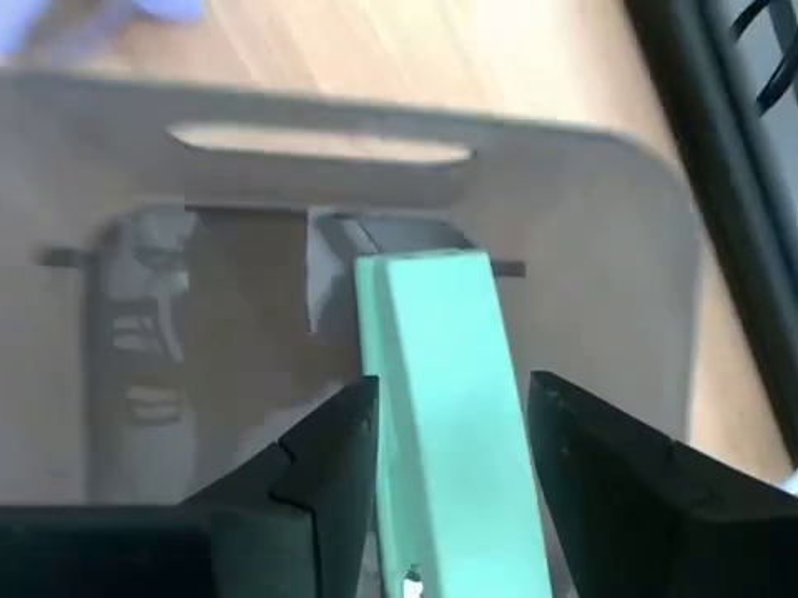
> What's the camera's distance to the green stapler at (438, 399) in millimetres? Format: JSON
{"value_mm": 103}
